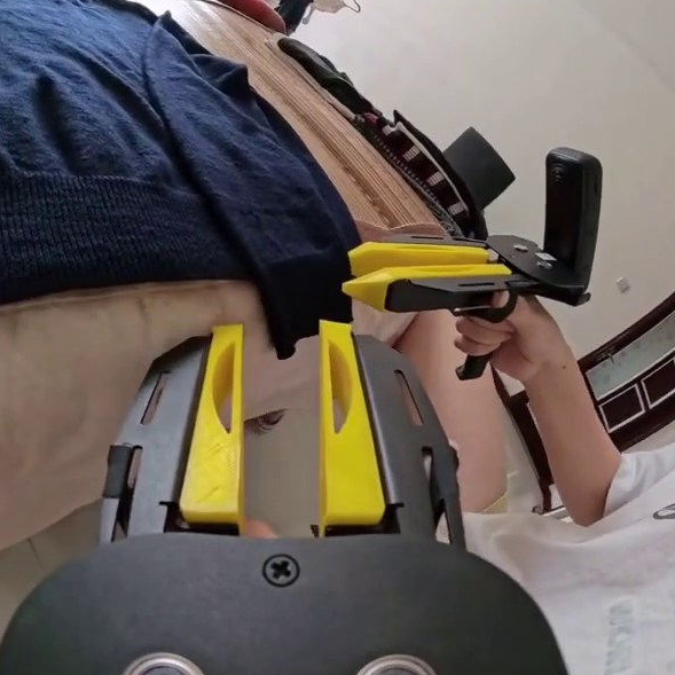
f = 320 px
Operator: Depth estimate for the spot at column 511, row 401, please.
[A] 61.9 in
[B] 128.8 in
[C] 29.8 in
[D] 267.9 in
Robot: B
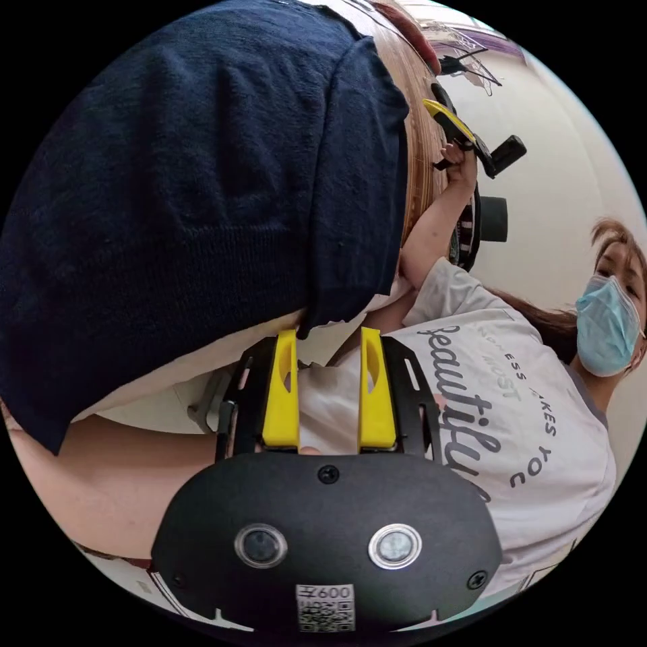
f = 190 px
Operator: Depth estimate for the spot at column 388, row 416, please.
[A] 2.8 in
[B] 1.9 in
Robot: A
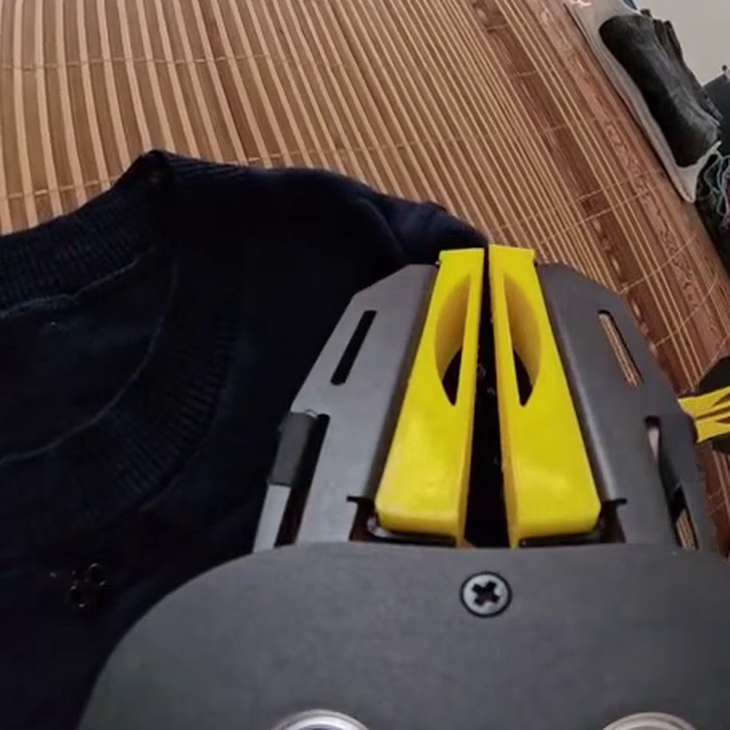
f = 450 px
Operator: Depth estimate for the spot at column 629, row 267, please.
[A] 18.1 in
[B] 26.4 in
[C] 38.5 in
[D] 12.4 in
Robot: A
